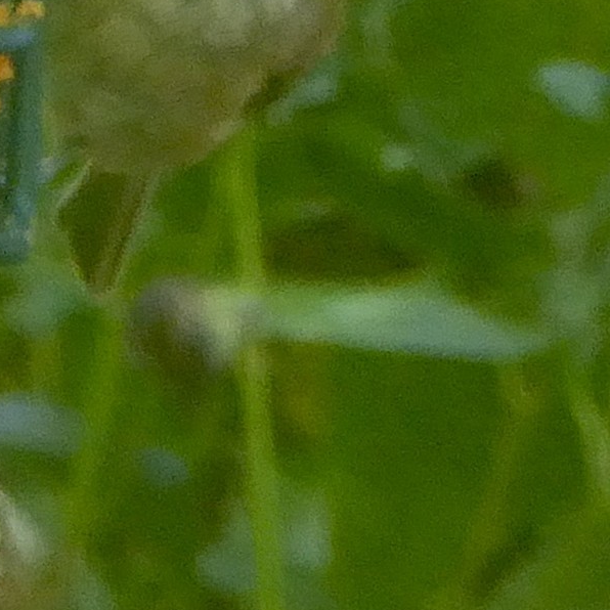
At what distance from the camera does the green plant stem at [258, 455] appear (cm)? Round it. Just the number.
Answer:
75
